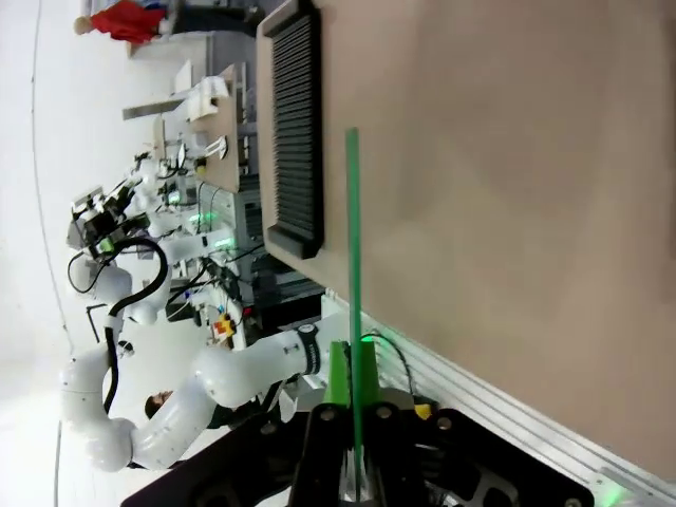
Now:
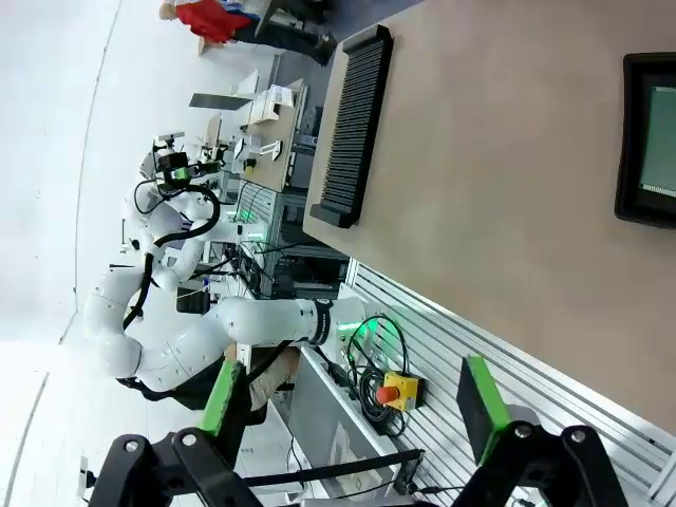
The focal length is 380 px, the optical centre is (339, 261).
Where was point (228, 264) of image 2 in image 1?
[205, 273]
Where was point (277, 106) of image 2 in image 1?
[213, 99]
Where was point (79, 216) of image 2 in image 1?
[49, 252]
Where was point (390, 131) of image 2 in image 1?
[339, 132]
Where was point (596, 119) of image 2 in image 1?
[642, 119]
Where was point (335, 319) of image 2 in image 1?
[324, 346]
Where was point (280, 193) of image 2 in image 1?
[237, 193]
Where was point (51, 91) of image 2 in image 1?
out of view
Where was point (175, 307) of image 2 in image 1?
[167, 320]
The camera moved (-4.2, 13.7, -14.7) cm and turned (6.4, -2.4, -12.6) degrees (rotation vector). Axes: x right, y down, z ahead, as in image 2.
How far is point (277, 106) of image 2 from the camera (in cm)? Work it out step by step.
In image 1: (213, 99)
Lens distortion: too large to triangulate
Depth ≈ 204.4 cm
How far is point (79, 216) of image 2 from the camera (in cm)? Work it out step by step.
In image 1: (49, 252)
Lens distortion: too large to triangulate
Depth ≈ 411.1 cm
